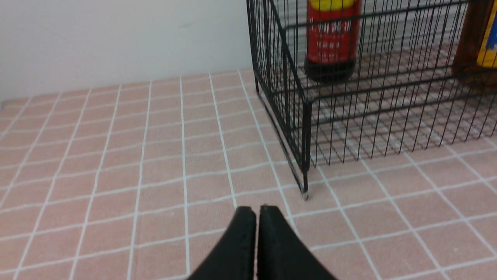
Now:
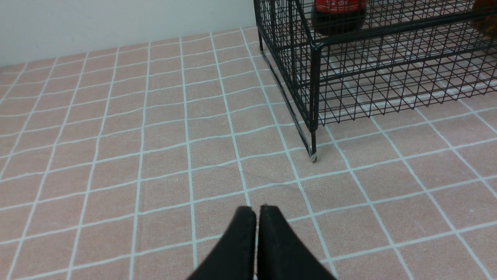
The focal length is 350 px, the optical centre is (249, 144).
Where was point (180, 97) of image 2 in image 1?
[178, 134]
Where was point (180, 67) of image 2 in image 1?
[180, 105]
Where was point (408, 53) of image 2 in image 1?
[394, 100]
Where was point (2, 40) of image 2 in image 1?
[9, 75]
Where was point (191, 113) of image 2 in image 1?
[188, 149]
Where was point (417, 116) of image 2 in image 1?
[404, 158]
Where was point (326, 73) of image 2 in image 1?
[317, 117]
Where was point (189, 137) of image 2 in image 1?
[186, 173]
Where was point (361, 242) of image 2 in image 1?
[351, 278]
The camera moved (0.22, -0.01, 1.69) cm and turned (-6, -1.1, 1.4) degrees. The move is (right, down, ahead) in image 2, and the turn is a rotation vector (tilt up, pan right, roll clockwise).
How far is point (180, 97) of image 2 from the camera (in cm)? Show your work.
In image 1: (178, 134)
Lens distortion: small
Without the rotation = (178, 134) rotated by (6, 1.1, -1.4) degrees = (184, 99)
Disparity in x = 184 - 180 = 4 px, too small to triangulate
Depth by eye ≈ 44.1 cm
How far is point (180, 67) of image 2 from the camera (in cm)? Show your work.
In image 1: (180, 105)
Lens distortion: small
Without the rotation = (180, 105) rotated by (6, 1.1, -1.4) degrees = (184, 69)
Disparity in x = 184 - 180 = 4 px, too small to triangulate
Depth by eye ≈ 50.0 cm
